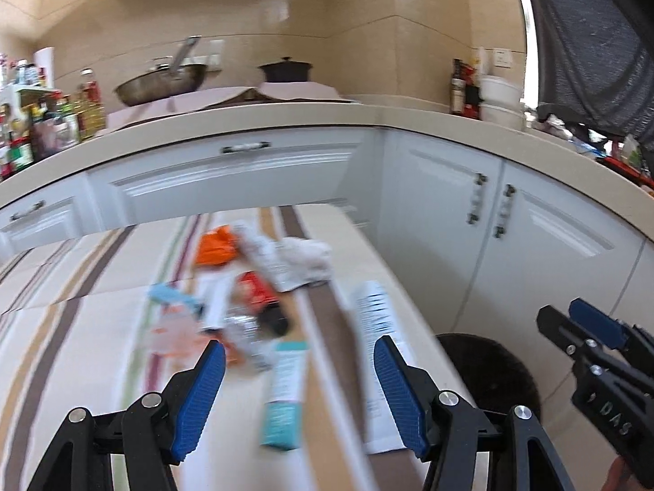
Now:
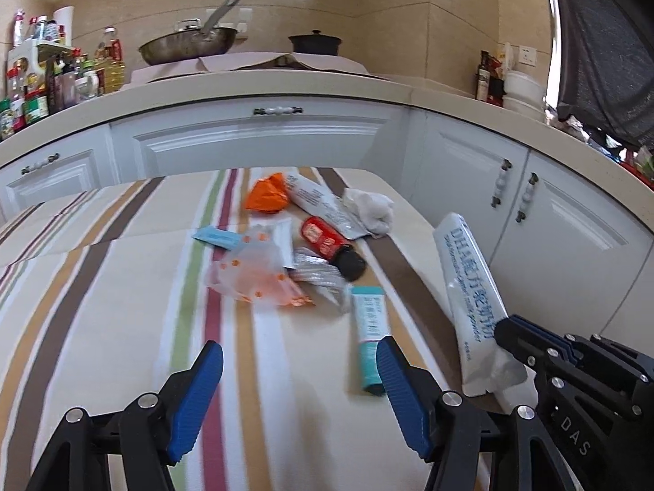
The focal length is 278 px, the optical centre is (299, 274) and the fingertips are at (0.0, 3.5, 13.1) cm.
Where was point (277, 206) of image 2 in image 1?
[222, 259]
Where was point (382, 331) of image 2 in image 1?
[293, 391]
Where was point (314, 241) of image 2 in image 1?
[245, 298]
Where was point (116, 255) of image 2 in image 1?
[86, 311]
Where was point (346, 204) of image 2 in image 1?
[285, 253]
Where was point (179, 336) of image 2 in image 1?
[127, 389]
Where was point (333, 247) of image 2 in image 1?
[262, 304]
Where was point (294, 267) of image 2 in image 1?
[220, 328]
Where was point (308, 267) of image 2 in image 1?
[231, 329]
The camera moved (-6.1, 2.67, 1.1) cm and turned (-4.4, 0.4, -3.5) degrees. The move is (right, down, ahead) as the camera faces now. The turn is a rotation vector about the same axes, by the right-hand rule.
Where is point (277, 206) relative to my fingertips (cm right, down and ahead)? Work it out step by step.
Match in image 1: (222, 259)
Lens distortion: small
With the camera's turn undone = (222, 259) rotated by (4.4, -0.4, 3.5) degrees = (221, 233)
Shift in x = 221 − 277 = -56 px
Pixels from centre = 221 − 299 = -78 px
Depth = (focal length × move right − pixels from centre × move ahead) ÷ shift = (278 × (-6.1) − (-78) × 1.1) ÷ (-56) = (-1695.8 − (-85.8)) ÷ (-56) = -1610 ÷ (-56) = 28.8 cm
Right of the camera ≈ -2.3 cm
Down from the camera ≈ -7.3 cm
Offset = (right, down, depth) − fingertips = (-2.3, -7.3, 28.8) − (0.0, 3.5, 13.1) = (-2.3, -10.8, 15.7) cm
Between the fingers? no
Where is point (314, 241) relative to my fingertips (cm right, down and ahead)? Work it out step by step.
Match in image 1: (245, 298)
Lens distortion: small
With the camera's turn undone = (245, 298) rotated by (4.4, -0.4, 3.5) degrees = (242, 273)
Shift in x = 242 − 314 = -72 px
Pixels from centre = 242 − 299 = -57 px
Depth = (focal length × move right − pixels from centre × move ahead) ÷ shift = (278 × (-6.1) − (-57) × 1.1) ÷ (-72) = (-1695.8 − (-62.7)) ÷ (-72) = -1633.1 ÷ (-72) = 22.7 cm
Right of the camera = (x − centre x) × depth ÷ focal length = (314 − 299) × 22.7 ÷ 278 = 1.2 cm
Down from the camera = (y − centre y) × depth ÷ focal length = (241 − 274) × 22.7 ÷ 278 = -2.7 cm
Offset = (right, down, depth) − fingertips = (1.2, -2.7, 22.7) − (0.0, 3.5, 13.1) = (1.2, -6.2, 9.6) cm
Between the fingers? no
